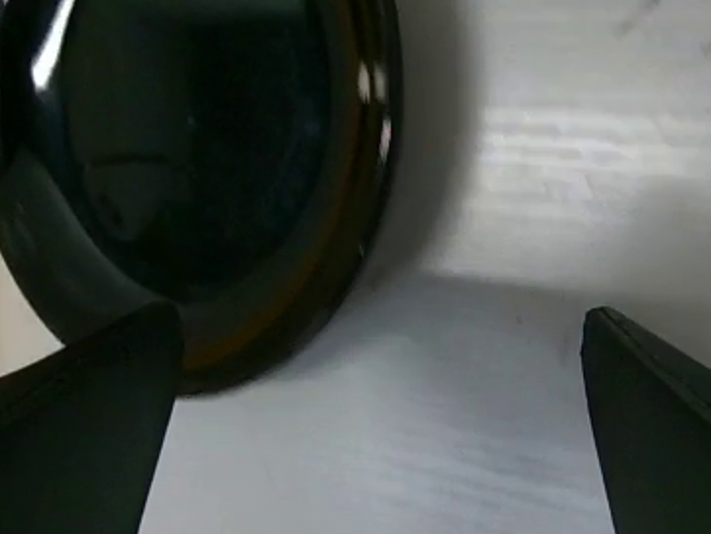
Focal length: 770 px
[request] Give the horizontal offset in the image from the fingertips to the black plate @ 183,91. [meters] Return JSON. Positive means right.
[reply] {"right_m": -0.052}
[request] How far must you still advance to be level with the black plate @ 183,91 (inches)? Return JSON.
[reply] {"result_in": 2.8}
